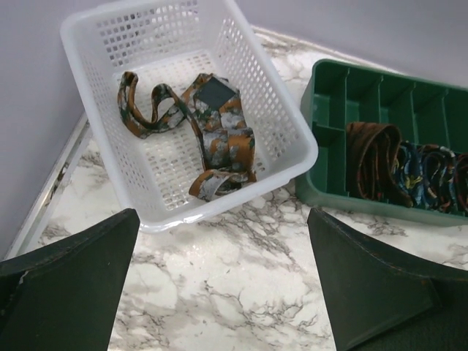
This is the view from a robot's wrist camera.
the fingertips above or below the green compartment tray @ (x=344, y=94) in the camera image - below
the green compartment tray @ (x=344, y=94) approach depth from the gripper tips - 33 cm
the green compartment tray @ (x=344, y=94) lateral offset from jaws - right: 19 cm
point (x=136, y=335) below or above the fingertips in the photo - below
